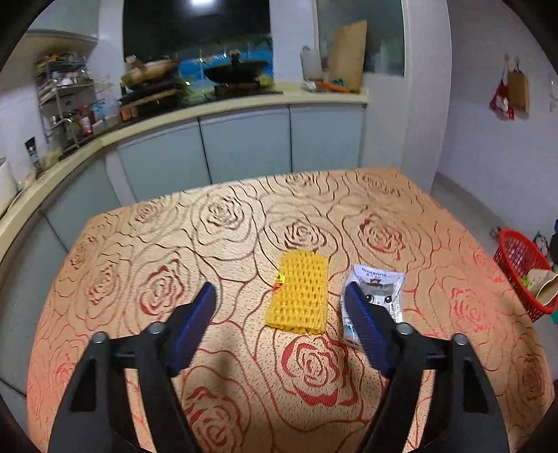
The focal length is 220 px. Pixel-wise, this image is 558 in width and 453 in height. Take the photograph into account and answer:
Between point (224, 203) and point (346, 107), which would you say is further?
point (346, 107)

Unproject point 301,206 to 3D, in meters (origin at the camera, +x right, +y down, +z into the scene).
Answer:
(0.031, -0.034, 0.295)

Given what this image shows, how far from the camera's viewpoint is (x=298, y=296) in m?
0.171

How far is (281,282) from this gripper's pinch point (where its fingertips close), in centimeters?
5.2

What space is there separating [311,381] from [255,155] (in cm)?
85.2

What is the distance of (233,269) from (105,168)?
0.854m

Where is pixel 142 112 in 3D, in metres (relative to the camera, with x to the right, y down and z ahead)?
(-0.649, -0.569, 0.752)

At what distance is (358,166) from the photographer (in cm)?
103.8

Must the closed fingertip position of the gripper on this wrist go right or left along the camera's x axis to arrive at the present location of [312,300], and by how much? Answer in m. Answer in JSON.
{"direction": "right", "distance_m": 0.028}

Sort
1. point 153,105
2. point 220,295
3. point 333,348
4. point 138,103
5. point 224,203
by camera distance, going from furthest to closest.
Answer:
point 153,105
point 138,103
point 224,203
point 220,295
point 333,348

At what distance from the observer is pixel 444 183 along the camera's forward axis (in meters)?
1.709

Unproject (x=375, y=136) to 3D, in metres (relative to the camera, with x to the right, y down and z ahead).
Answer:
(0.443, -0.437, 0.850)

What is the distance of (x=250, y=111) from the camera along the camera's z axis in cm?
73.6

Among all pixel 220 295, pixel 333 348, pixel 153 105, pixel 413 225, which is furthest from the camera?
pixel 153 105

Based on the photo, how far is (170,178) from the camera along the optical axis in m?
0.796

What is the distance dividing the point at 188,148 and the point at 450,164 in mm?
2281

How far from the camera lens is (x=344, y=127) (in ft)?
2.878

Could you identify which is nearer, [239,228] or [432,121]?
[239,228]

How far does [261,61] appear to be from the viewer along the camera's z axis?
75.4 cm

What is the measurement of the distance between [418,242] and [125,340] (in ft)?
0.954

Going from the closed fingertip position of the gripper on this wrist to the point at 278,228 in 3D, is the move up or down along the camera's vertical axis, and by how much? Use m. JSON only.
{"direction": "up", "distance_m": 0.039}

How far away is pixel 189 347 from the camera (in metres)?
0.074

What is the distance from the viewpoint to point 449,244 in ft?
0.719

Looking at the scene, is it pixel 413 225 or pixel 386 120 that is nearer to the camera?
pixel 413 225

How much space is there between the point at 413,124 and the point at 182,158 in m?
0.930

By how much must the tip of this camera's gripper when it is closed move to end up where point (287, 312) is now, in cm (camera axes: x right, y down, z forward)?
(0.7, 2.9, 3.1)

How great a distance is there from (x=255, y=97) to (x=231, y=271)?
749mm
